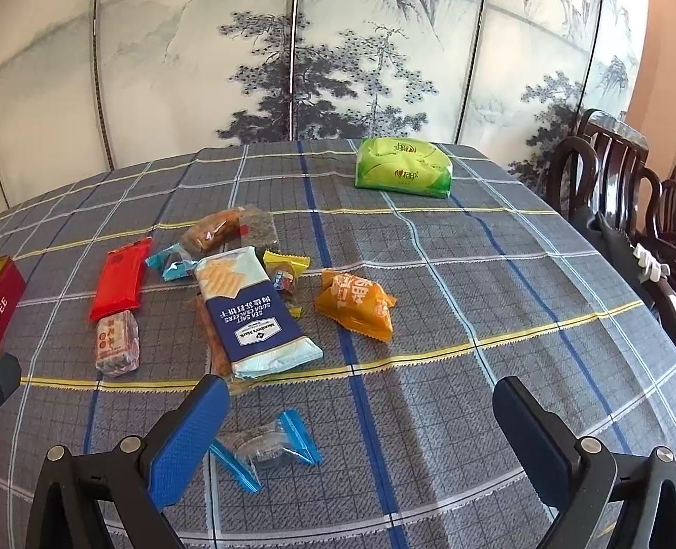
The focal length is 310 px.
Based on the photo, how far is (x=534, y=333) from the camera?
24.2 centimetres

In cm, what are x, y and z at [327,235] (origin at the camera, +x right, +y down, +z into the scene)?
(-1.2, -4.2, 33.6)

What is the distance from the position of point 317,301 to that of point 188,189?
31.3 cm

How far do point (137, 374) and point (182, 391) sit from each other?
0.05 meters

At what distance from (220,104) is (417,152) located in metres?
0.49

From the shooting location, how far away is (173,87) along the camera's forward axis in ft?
1.84

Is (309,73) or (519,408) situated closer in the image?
(519,408)

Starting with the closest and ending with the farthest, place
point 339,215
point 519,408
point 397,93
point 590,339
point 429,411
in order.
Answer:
point 519,408
point 429,411
point 590,339
point 339,215
point 397,93

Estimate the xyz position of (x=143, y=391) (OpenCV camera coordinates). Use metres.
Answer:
(-0.147, 0.085, 0.189)

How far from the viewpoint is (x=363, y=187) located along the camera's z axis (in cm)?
43.1

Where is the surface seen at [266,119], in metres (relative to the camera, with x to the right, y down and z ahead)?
(-0.176, -0.370, 0.671)

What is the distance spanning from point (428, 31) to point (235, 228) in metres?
0.71

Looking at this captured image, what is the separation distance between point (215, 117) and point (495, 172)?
640mm

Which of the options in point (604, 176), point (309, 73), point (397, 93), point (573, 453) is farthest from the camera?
point (604, 176)

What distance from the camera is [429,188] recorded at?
414 mm

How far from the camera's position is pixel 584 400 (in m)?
0.19

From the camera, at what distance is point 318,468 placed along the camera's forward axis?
162 mm

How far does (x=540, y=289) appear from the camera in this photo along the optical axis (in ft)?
0.95

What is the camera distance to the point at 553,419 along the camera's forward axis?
65 millimetres

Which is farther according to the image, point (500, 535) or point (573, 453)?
point (500, 535)

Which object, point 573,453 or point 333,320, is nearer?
point 573,453

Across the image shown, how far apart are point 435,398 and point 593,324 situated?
216mm

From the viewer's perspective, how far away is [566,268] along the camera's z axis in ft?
1.06
